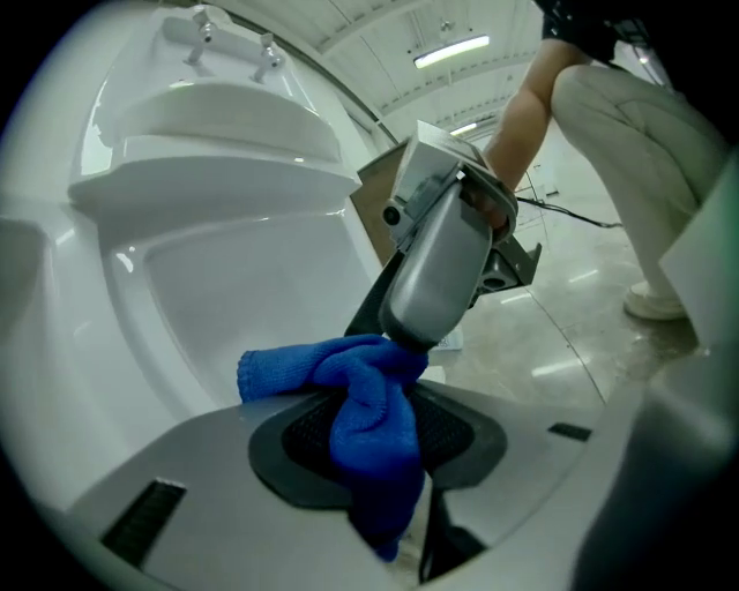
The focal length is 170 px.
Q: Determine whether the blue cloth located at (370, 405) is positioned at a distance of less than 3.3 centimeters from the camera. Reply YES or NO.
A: NO
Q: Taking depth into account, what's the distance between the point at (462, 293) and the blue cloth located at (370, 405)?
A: about 6.4 centimeters
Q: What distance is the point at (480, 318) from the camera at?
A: about 46.2 centimeters
